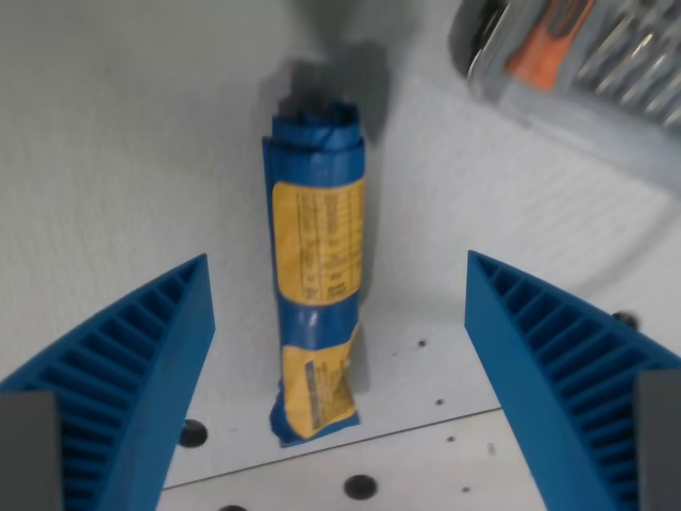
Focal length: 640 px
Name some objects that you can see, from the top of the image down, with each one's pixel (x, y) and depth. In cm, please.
- silver metal drill bit: [624, 23], 21.9 cm
- silver metal drill bit: [633, 59], 22.5 cm
- orange black tool: [537, 63], 22.4 cm
- silver metal drill bit: [662, 63], 22.6 cm
- clear plastic tool case: [602, 78], 22.8 cm
- blue yellow rolled packet: [314, 163], 22.3 cm

